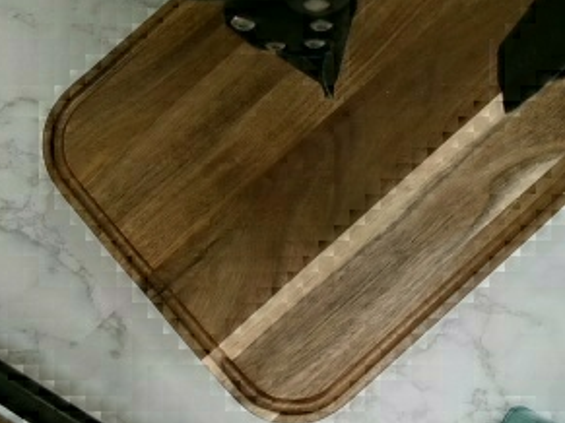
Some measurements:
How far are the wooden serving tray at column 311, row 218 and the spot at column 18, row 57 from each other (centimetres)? 26.2 cm
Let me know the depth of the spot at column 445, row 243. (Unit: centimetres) 42.4 cm
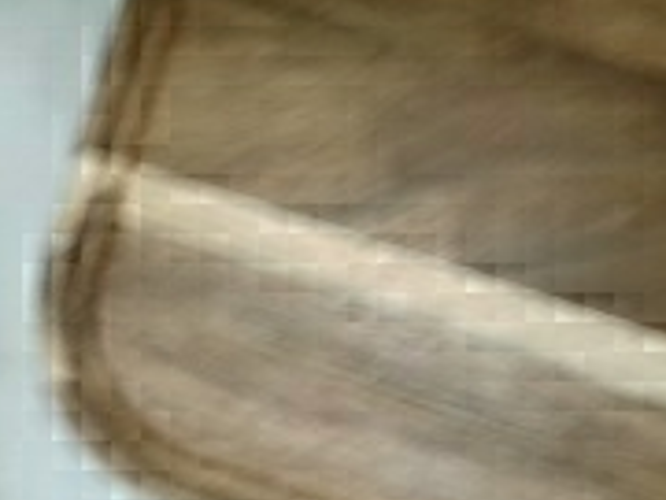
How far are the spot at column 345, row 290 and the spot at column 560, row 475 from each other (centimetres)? 7.9 cm
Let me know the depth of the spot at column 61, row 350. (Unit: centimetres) 32.1 cm
